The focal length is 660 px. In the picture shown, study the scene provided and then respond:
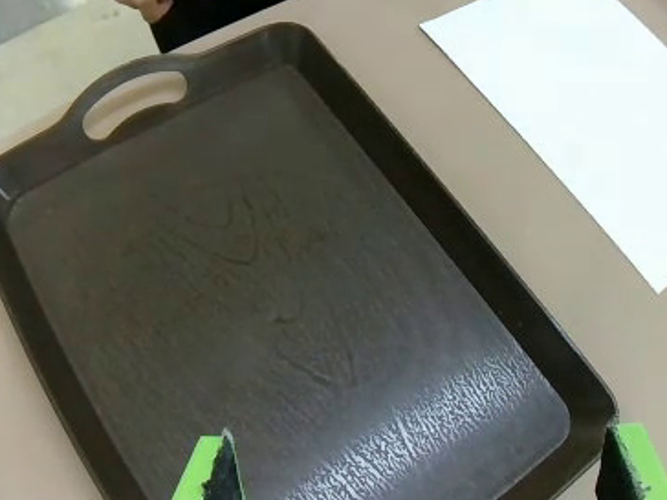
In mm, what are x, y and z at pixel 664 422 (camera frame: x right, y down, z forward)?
(230, 123, 415)

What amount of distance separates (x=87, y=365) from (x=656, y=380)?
1.276ft

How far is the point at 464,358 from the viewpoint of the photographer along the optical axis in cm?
42.0

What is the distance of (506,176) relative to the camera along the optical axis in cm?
48.6

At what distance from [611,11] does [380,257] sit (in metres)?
0.361

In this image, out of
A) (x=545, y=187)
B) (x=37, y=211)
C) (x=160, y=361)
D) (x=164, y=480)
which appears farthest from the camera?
(x=545, y=187)

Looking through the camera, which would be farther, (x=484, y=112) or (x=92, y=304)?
(x=484, y=112)

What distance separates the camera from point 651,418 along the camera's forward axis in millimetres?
415

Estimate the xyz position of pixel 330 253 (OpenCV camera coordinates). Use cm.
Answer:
(-0.2, 0.2, 44.3)

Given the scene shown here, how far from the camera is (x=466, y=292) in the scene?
43.8 centimetres

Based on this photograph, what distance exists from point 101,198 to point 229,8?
396 mm

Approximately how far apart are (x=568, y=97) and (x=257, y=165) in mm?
268

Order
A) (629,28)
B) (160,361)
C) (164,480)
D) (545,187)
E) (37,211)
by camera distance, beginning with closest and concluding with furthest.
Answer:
(164,480) → (160,361) → (37,211) → (545,187) → (629,28)

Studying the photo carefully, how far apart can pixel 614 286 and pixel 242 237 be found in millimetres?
269

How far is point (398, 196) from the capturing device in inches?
18.24

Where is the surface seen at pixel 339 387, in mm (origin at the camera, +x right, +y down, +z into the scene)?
(3, 85, 407)

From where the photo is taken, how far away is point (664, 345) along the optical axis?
17.28 inches

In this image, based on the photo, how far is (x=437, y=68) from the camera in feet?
1.717

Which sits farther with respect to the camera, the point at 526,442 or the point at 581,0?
the point at 581,0

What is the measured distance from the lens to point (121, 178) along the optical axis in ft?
1.494

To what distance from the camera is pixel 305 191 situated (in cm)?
46.1

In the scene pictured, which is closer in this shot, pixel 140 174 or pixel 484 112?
pixel 140 174

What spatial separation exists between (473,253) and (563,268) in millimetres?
77
